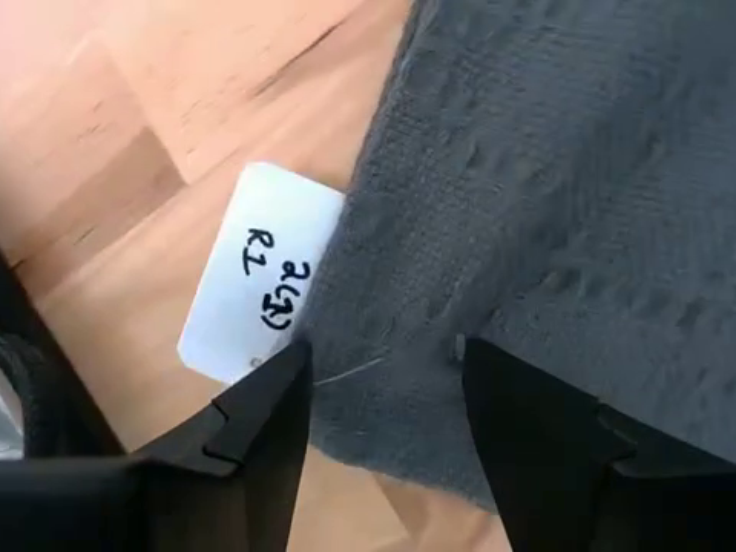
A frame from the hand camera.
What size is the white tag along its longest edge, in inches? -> 2.3
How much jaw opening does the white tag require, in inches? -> 1.1
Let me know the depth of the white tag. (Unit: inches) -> 4.9
